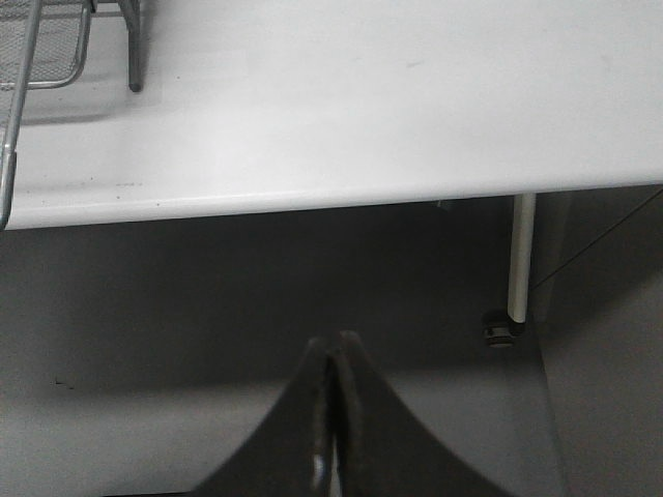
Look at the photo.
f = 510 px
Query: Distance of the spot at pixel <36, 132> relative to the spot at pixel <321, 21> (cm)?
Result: 26.5
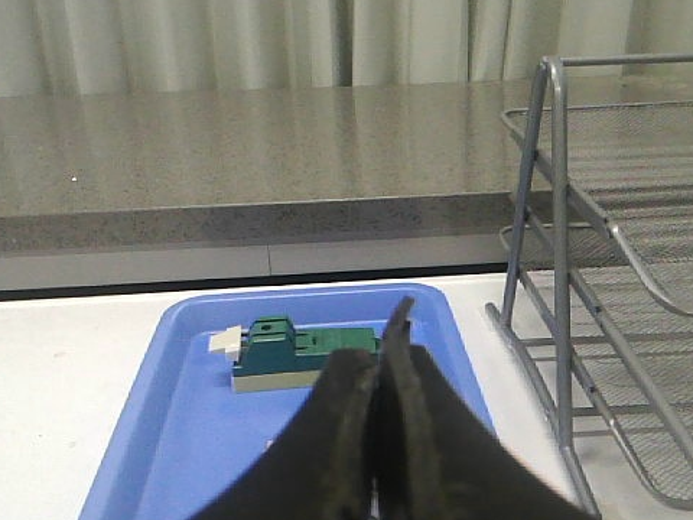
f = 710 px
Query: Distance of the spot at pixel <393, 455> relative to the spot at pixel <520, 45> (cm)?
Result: 123.9
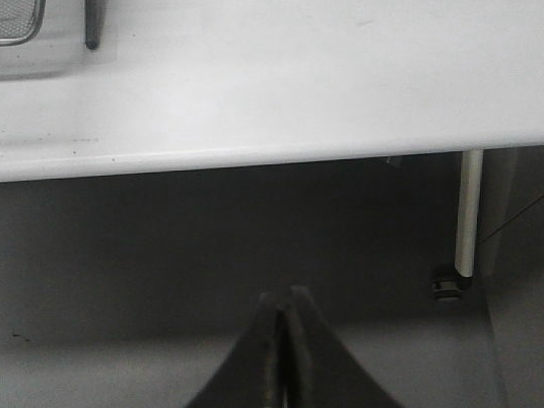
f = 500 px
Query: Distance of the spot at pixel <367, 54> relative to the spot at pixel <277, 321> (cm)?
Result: 38.4
